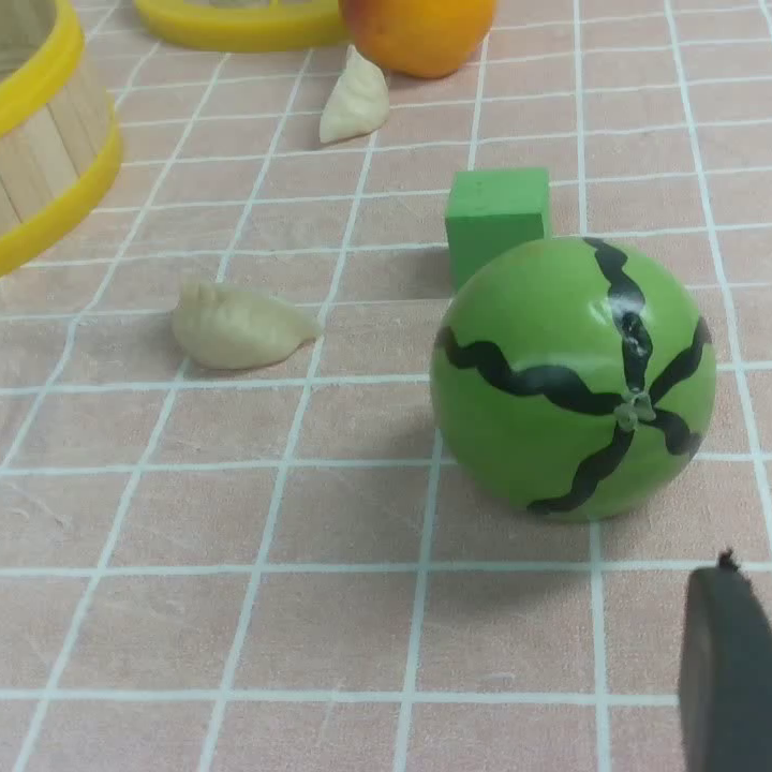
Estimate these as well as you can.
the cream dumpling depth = 0.342 metres
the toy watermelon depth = 0.230 metres
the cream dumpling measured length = 0.049 metres
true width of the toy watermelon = 0.073 metres
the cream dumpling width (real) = 0.029 metres
